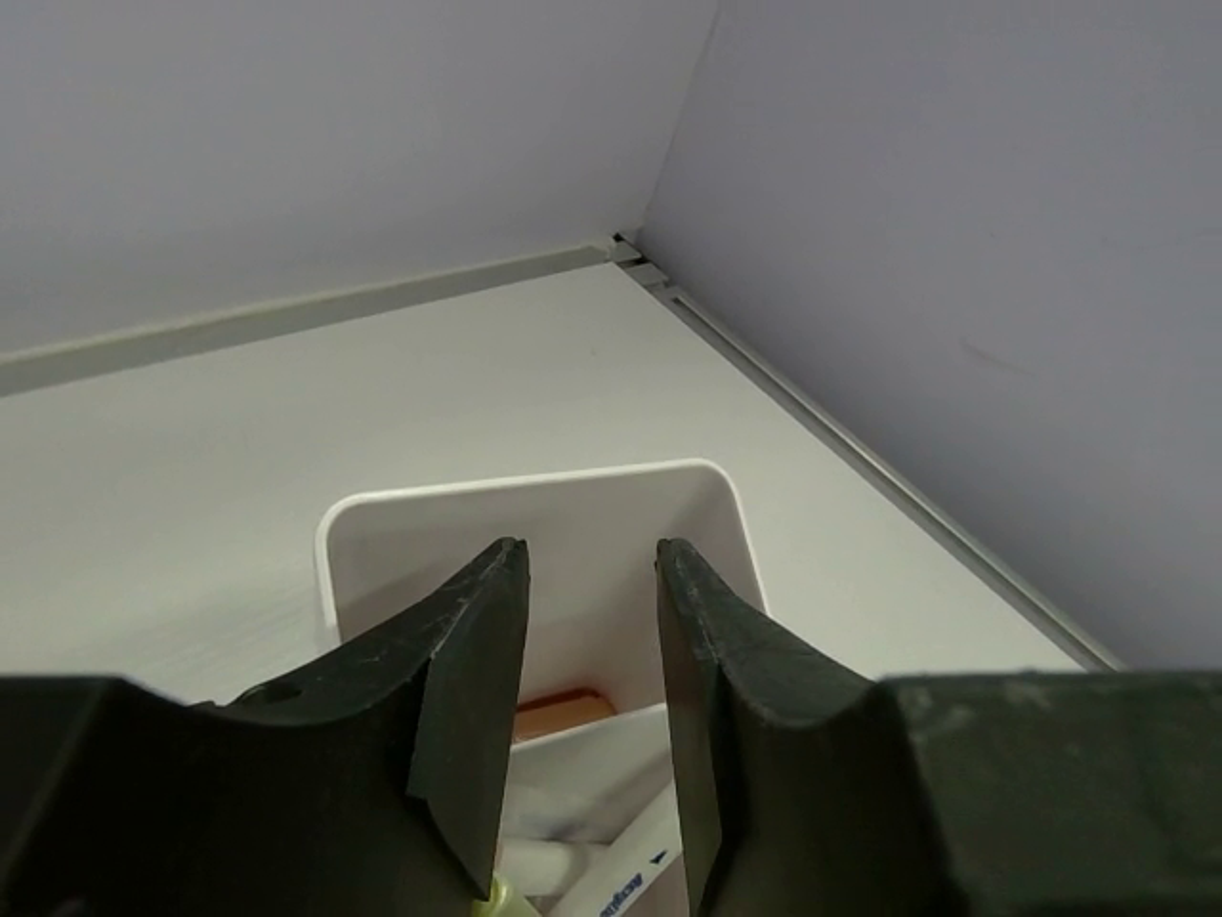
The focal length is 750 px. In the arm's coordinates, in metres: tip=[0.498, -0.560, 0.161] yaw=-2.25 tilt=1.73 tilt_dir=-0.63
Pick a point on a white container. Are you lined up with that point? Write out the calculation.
White container: at (388, 545)
Spot straight below the gripper: (469, 827)
Offset right in the picture ≈ -0.038 m
Offset up in the picture ≈ -0.001 m
Picture right, in the arm's axes = (cos(yaw), sin(yaw)) = (cos(-2.25), sin(-2.25)) = (-0.628, -0.778)
Picture up, in the arm's axes = (-sin(yaw), cos(yaw)) = (0.778, -0.628)
Move = offset right × picture right + offset up × picture up = -0.038 × (-0.628, -0.778) + (-0.001) × (0.778, -0.628) = (0.023, 0.030) m
New position = tip + move = (0.498, -0.560) + (0.023, 0.030) = (0.521, -0.530) m
Distance to move = √(0.023² + 0.030²) = 0.038 m
Lined up (within 0.02 m)? 0.038 ≥ 0.02, so no
